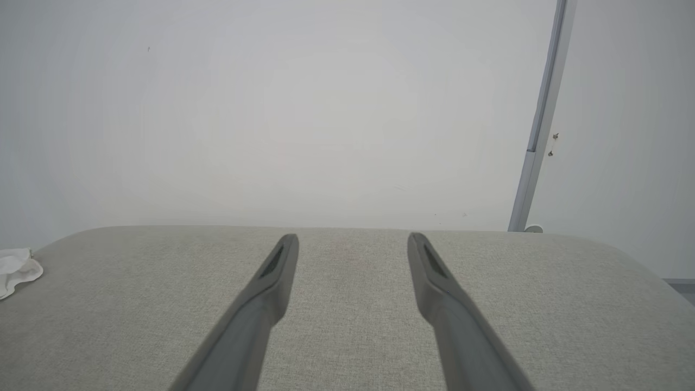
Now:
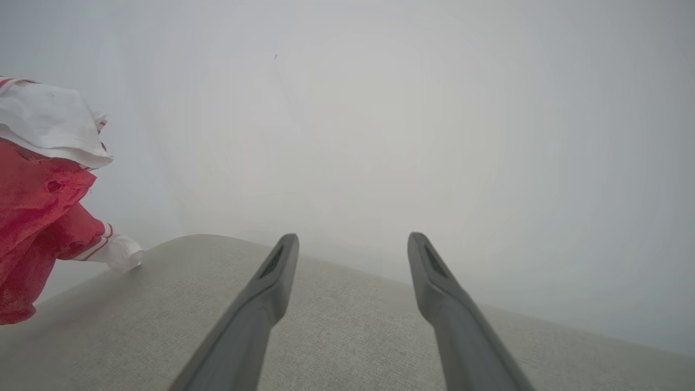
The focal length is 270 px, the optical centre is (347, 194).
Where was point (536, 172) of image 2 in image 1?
[369, 127]
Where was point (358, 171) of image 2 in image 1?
[244, 145]
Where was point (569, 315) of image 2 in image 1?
[410, 224]
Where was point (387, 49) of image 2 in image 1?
[250, 42]
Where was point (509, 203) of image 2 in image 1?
[357, 152]
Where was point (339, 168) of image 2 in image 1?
[228, 144]
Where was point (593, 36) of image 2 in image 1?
[383, 31]
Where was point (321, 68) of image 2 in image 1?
[196, 58]
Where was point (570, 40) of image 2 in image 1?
[370, 34]
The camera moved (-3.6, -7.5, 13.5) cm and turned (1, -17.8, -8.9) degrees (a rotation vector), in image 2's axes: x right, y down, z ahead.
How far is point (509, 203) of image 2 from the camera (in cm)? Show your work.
In image 1: (357, 152)
Lens distortion: small
With the camera's turn undone = (357, 152) rotated by (-1, 17.8, 8.9) degrees = (451, 163)
Parallax in x = 451 − 509 = -58 px
Pixels from centre = 451 − 347 = 104 px
Depth = (focal length × move right − pixels from centre × move ahead) / parallax = (270 × (-3.6) − 104 × 13.5) / (-58) = (-972 − 1404) / (-58) = -2376 / (-58) = 41.0 cm
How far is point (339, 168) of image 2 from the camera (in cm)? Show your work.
In image 1: (228, 144)
Lens distortion: small
With the camera's turn undone = (228, 144) rotated by (-1, 17.8, 8.9) degrees = (326, 142)
Parallax in y = 142 − 168 = -26 px
Pixels from centre = 142 − 194 = -52 px
Depth = (focal length × move down − pixels from centre × move ahead) / parallax = (270 × (-7.5) − (-52) × 13.5) / (-26) = (-2025 − (-702)) / (-26) = -1323 / (-26) = 50.9 cm
